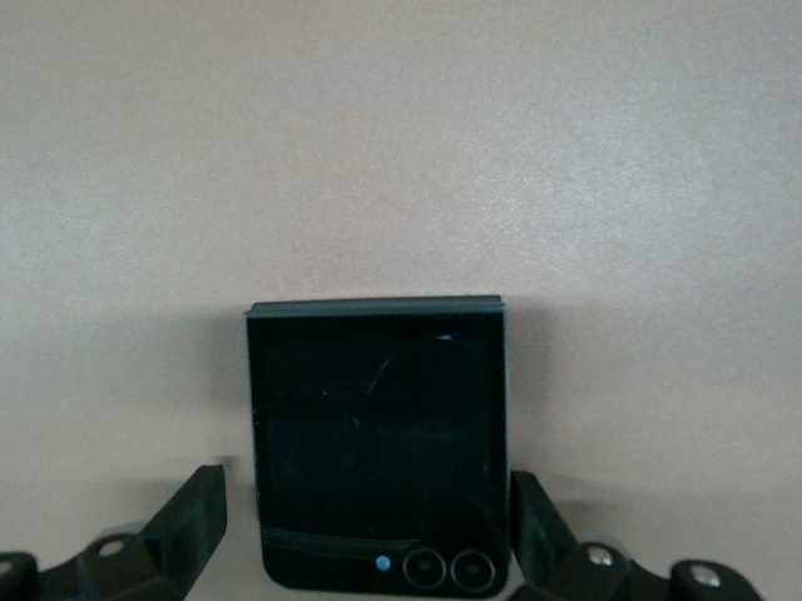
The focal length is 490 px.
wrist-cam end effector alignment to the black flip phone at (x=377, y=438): Right 0.003 metres and up 0.026 metres
